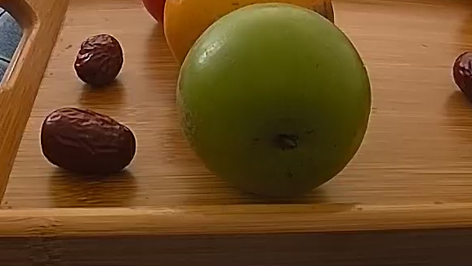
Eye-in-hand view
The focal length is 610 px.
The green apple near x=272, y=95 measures 0.056 metres across.
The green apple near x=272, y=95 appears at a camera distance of 0.163 metres.
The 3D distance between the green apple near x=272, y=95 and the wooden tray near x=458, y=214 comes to 0.062 metres.
